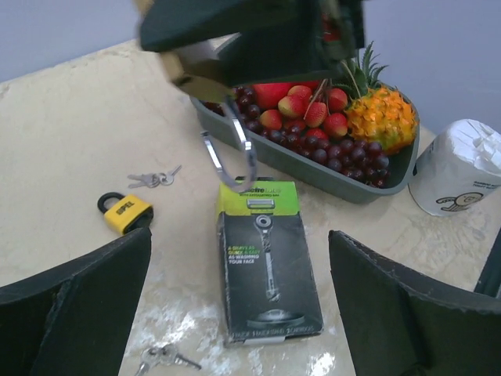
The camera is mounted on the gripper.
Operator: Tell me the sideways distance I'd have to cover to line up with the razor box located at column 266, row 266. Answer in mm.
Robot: Right: 21 millimetres.
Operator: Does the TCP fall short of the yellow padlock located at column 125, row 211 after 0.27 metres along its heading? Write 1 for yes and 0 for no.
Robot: 0
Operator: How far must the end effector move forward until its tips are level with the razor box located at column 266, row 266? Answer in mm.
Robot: 77 millimetres.
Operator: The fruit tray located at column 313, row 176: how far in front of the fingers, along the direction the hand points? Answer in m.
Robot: 0.224 metres.
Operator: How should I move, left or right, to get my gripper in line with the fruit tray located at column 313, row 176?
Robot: Right.
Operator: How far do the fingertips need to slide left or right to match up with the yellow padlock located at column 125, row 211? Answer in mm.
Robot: Left: 142 millimetres.
